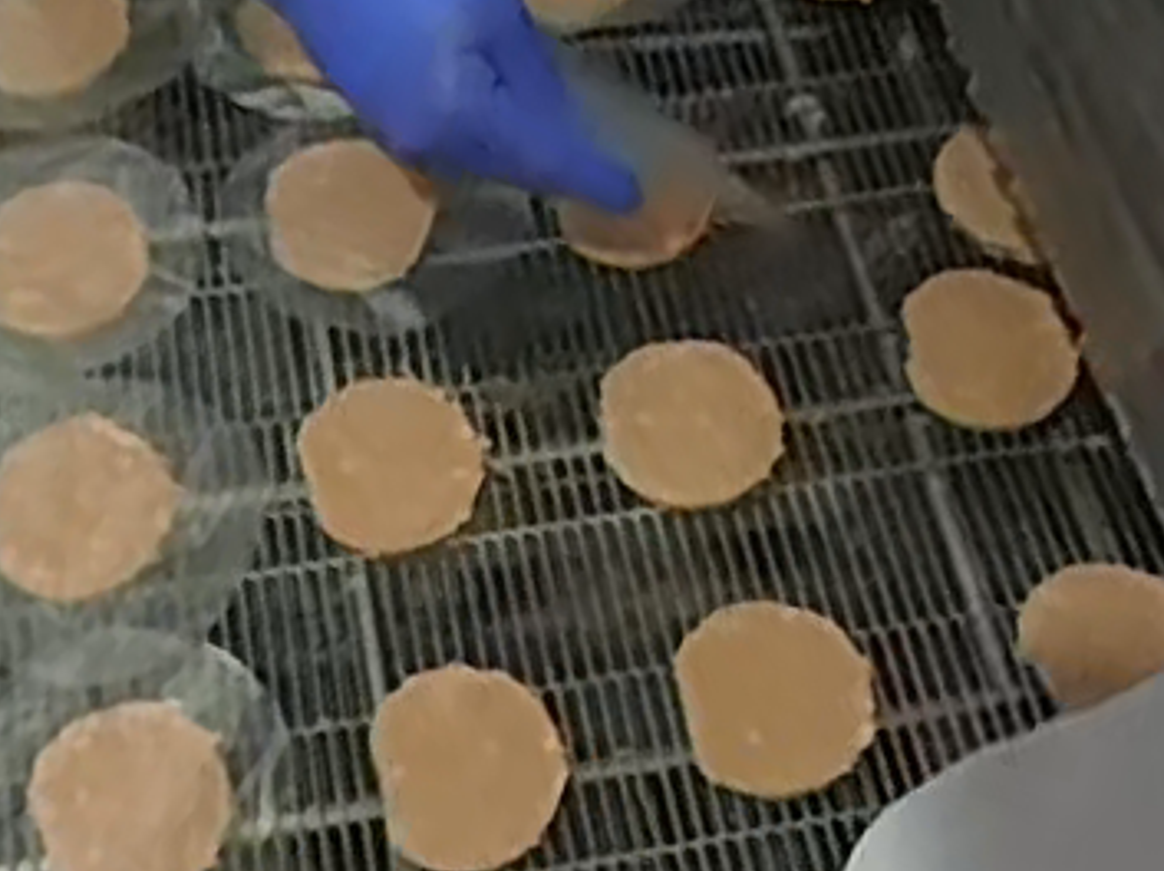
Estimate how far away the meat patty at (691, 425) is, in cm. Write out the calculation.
Edge pixels: (596, 424), (785, 424)
Physical span ≈ 7.1 cm
Span in pixels = 785 − 596 = 189 px
Focal length ≈ 1870 px
Distance from the camera = focal length × physical span ÷ span in pixels = 1870 × 7.1 ÷ 189 = 70.2 cm
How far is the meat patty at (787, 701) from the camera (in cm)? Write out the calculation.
Edge pixels: (678, 702), (877, 702)
Physical span ≈ 6.8 cm
Span in pixels = 877 − 678 = 199 px
Distance from the camera = focal length × physical span ÷ span in pixels = 1870 × 6.8 ÷ 199 = 63.9 cm
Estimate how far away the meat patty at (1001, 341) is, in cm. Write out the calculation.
Edge pixels: (904, 353), (1079, 353)
Physical span ≈ 6.7 cm
Span in pixels = 1079 − 904 = 175 px
Distance from the camera = focal length × physical span ÷ span in pixels = 1870 × 6.7 ÷ 175 = 71.6 cm
